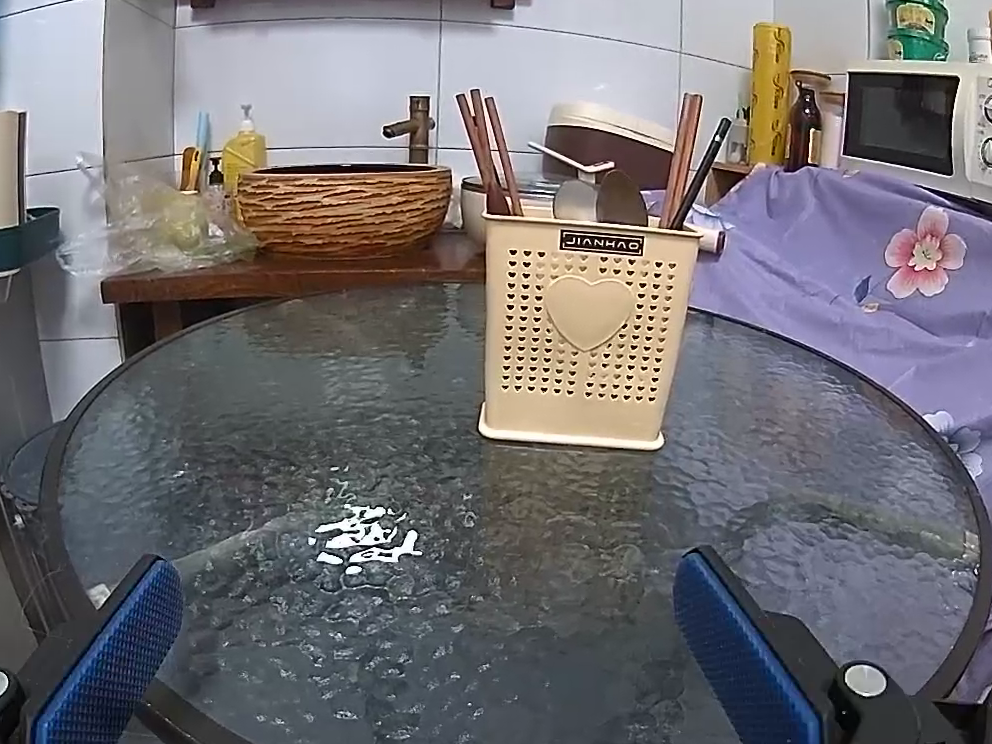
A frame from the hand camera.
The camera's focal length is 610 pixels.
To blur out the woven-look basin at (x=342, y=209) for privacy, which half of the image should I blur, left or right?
Left

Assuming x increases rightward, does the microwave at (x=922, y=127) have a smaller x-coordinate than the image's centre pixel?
No

